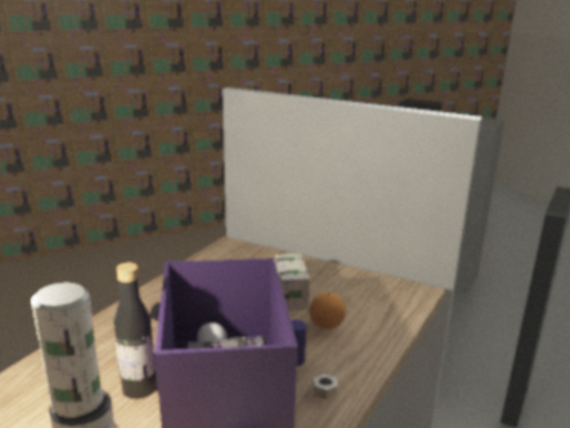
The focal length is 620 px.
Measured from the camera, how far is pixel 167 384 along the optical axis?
0.859 m

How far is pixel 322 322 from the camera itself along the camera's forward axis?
47.28 inches

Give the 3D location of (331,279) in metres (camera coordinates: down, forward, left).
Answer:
(0.158, 1.436, -0.110)

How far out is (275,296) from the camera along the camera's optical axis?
42.48 inches

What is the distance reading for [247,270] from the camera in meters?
1.137

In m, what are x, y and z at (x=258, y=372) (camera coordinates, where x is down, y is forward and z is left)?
(0.229, 0.871, 0.039)

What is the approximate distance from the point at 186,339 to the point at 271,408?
12.88 inches

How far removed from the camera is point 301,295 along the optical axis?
1289 mm

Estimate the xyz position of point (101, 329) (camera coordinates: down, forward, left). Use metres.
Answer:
(0.231, 1.213, 0.366)

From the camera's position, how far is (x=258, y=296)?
1159 mm

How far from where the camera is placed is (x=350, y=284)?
1.416m

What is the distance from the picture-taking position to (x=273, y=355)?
86.4 centimetres

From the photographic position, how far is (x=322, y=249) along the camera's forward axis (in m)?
1.567
